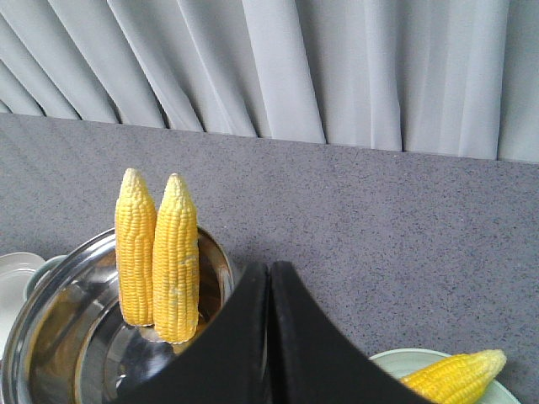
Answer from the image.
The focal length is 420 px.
After mirroring the image top-to-bottom, is the corn on the right or left side?
left
If I push the white plate at pixel x=399, y=362 from its left side, will it move away from the centre or toward the centre of the photo?
away from the centre
